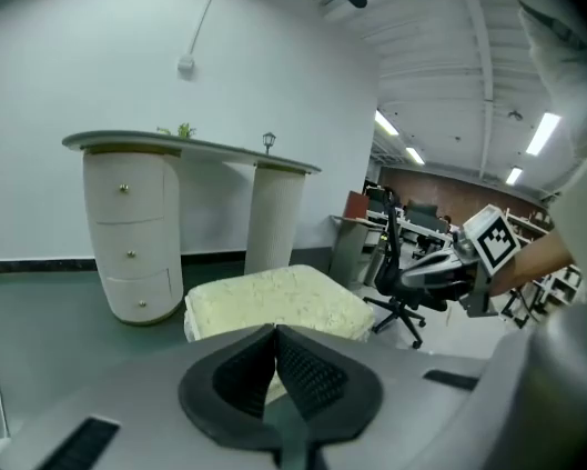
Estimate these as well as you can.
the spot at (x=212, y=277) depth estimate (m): 1.06
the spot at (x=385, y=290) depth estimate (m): 1.27
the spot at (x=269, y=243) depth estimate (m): 0.94
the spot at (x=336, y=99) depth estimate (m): 1.40
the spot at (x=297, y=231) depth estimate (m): 1.64
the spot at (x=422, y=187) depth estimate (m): 4.93
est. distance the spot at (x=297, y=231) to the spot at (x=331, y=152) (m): 0.85
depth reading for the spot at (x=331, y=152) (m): 1.57
